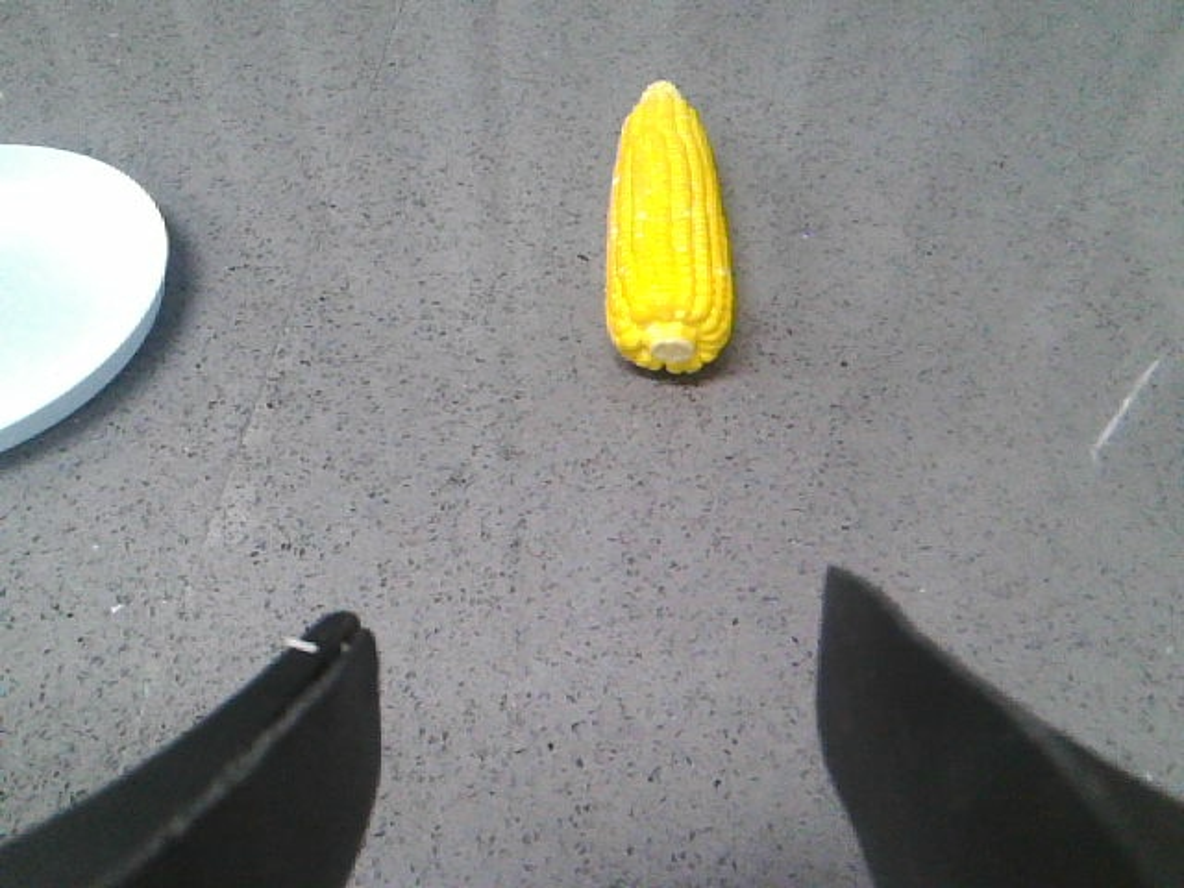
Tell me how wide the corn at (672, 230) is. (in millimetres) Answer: Maybe 50 mm.
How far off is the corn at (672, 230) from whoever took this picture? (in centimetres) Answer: Approximately 36.5 cm.
